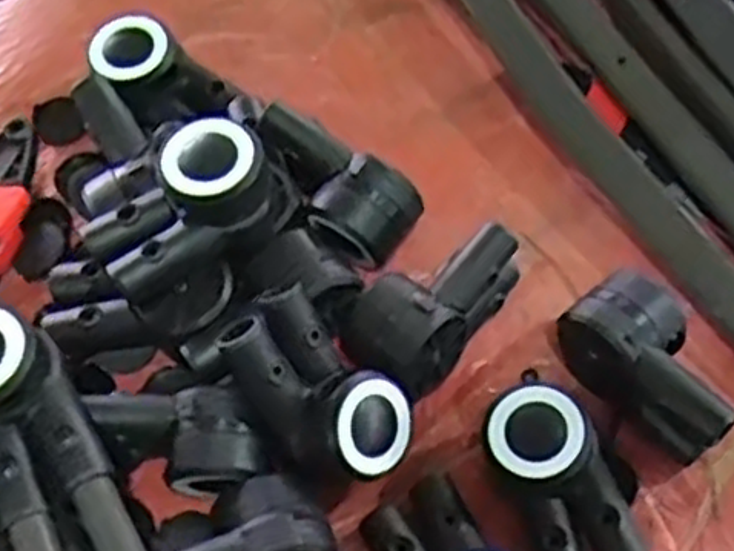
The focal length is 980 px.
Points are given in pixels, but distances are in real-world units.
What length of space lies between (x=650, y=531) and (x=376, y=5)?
0.389 m

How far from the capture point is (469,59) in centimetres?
65.7

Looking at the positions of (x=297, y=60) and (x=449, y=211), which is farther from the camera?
(x=297, y=60)

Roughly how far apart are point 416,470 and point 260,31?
0.335 m

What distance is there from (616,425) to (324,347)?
170 mm

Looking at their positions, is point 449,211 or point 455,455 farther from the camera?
point 449,211

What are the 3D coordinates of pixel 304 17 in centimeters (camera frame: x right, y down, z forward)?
(-4.2, -17.6, 68.7)

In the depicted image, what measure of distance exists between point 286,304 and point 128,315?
0.100 meters

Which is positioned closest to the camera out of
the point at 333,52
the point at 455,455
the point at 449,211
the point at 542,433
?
the point at 542,433

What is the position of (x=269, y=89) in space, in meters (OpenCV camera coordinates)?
(-0.066, -0.127, 0.689)

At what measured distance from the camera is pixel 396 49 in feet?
2.213

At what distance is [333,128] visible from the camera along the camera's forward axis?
68.0 centimetres

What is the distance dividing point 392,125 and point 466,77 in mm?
59

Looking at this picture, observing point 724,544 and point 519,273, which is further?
point 519,273

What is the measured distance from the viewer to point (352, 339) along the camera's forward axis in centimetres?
53.5

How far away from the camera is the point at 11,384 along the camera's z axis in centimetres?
46.9

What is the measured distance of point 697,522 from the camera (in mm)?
503

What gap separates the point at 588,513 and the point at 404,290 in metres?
0.153

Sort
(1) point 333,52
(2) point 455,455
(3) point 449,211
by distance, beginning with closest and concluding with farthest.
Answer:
(2) point 455,455 < (3) point 449,211 < (1) point 333,52

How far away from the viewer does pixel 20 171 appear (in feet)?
1.945

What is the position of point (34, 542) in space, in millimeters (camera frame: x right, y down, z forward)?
(-150, 121, 452)

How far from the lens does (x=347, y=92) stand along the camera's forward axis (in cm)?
67.0

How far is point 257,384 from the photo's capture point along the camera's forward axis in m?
0.492
